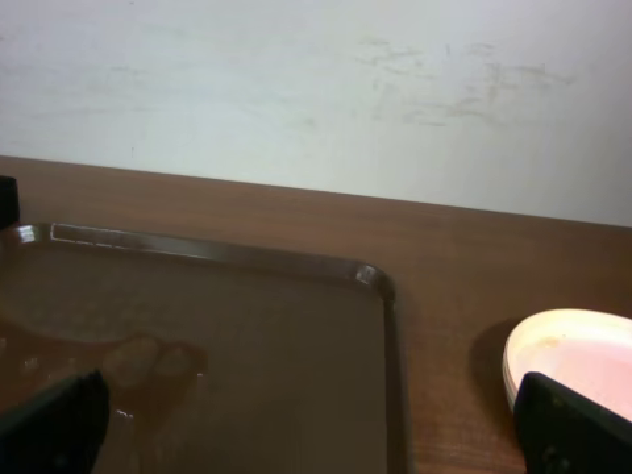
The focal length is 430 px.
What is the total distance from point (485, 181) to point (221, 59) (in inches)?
15.57

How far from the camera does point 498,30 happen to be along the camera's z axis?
0.512m

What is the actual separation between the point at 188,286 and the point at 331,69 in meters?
0.336

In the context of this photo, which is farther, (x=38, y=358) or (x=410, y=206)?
(x=410, y=206)

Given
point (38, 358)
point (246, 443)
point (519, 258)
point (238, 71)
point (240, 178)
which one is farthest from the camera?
point (240, 178)

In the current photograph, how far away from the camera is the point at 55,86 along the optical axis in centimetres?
60.2

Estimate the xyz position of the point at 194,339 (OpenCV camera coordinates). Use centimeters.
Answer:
(-9.7, 8.1, 33.9)

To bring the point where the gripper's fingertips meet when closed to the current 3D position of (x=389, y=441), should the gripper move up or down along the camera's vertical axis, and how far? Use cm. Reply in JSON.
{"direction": "down", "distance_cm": 9.6}

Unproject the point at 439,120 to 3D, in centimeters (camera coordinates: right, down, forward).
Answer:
(16.4, -15.5, 56.8)

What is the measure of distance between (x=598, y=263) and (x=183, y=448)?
491 millimetres

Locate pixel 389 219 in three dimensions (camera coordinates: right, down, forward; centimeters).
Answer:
(9.6, -2.3, 56.3)

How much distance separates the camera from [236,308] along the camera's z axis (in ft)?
1.230

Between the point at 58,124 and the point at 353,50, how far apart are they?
0.447 metres

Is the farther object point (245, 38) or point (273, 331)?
point (245, 38)

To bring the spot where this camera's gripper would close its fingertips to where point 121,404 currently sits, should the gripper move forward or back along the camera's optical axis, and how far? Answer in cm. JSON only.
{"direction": "forward", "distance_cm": 18.5}

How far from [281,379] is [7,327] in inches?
8.80

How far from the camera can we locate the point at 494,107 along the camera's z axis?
553 mm

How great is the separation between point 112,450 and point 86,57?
535 mm

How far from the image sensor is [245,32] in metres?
0.542

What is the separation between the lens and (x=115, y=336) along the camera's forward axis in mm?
334

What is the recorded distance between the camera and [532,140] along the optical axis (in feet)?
1.860

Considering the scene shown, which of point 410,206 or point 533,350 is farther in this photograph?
point 410,206

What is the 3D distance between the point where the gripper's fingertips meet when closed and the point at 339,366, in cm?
24.0

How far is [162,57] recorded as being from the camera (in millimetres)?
567

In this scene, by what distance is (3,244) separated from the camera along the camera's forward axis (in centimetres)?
42.8

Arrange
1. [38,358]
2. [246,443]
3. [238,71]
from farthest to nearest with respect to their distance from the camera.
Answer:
1. [238,71]
2. [38,358]
3. [246,443]

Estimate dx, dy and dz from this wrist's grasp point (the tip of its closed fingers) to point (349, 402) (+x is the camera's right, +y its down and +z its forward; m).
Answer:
(0.025, 0.080, 0.203)
